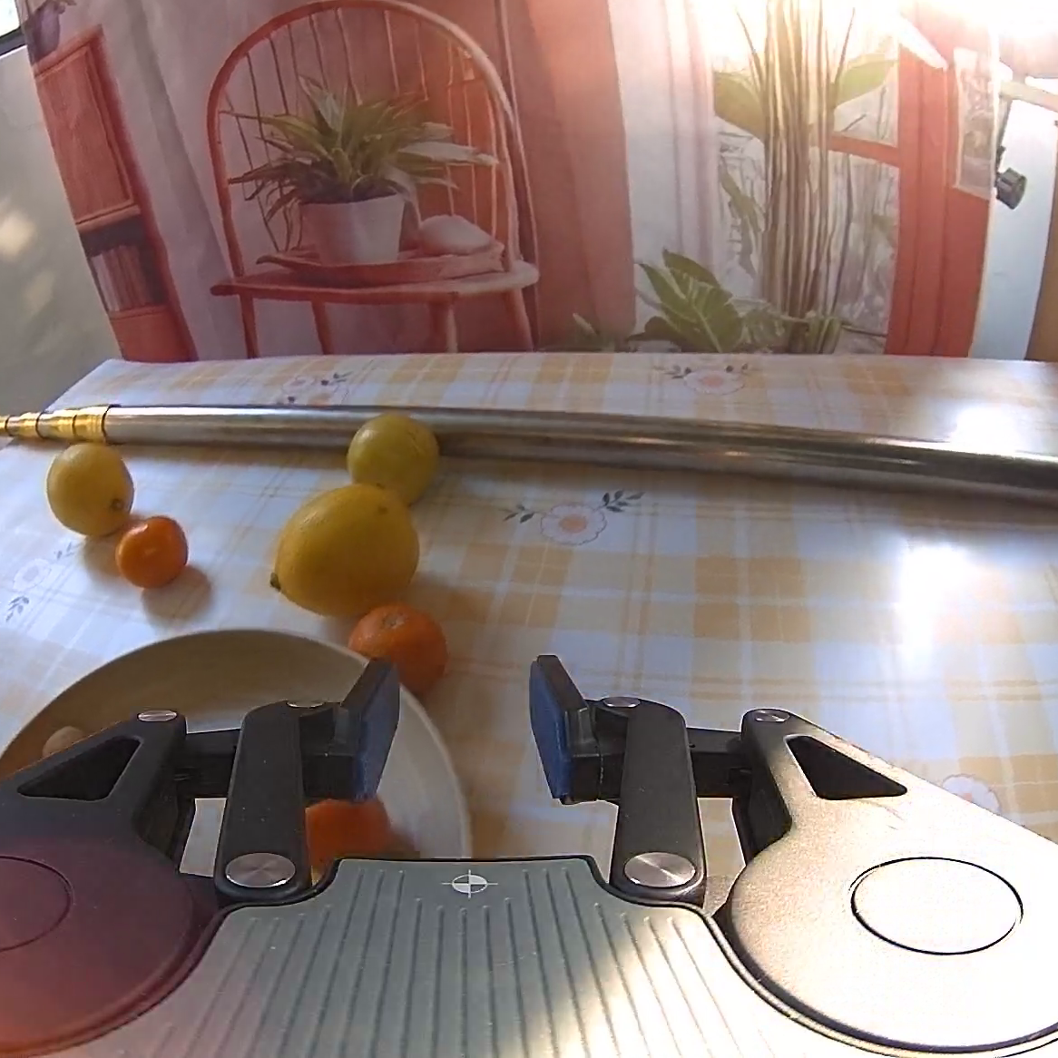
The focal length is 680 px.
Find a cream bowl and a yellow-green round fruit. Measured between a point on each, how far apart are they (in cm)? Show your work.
Cream bowl: pixel (175, 677), depth ≈ 25.9 cm
Yellow-green round fruit: pixel (393, 451), depth ≈ 33.5 cm
Difference in the image plane ≈ 13.0 cm
Depth difference = 33.5 - 25.9 = 7.6 cm
Total distance = √(difference in the image plane² + depth difference²) = √(13.0² + 7.6²) = 15.1 cm
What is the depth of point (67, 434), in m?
0.48
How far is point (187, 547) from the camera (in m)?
0.34
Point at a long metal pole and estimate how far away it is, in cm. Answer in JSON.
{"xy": [674, 433], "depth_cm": 32.8}
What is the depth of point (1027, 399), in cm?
34.8
